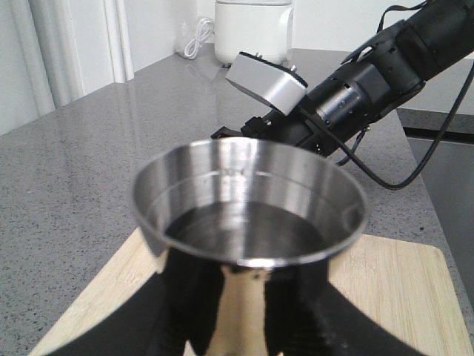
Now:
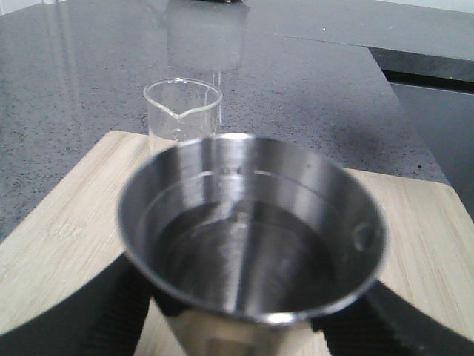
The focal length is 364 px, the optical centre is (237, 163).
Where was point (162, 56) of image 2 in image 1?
[207, 128]
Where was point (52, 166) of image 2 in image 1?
[120, 227]
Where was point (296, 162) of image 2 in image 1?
moved
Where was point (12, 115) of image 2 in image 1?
[92, 185]
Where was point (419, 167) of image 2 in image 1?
[421, 228]
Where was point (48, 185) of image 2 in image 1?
[116, 242]
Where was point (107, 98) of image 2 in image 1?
hidden
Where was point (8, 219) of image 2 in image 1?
[89, 269]
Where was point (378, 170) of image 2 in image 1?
[382, 231]
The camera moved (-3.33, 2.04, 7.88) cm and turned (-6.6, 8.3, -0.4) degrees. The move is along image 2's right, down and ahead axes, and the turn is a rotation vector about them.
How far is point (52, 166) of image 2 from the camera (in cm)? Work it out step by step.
In image 1: (120, 227)
Lens distortion: small
Corrected for the turn = (120, 227) rotated by (6.6, -8.3, 0.4) degrees = (60, 186)
Parallax in y = 186 - 166 = 20 px
Pixels from centre = 186 - 163 = 23 px
Depth = (focal length × move down - pixels from centre × move ahead) / parallax = (364 × 2.04 - 23 × 7.88) / 20 = (742.56 - 181.24) / 20 = 561.32 / 20 = 28.1 cm
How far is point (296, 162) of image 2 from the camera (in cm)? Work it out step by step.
In image 1: it moved, so can't triangulate
Estimated depth ≈ 12.2 cm
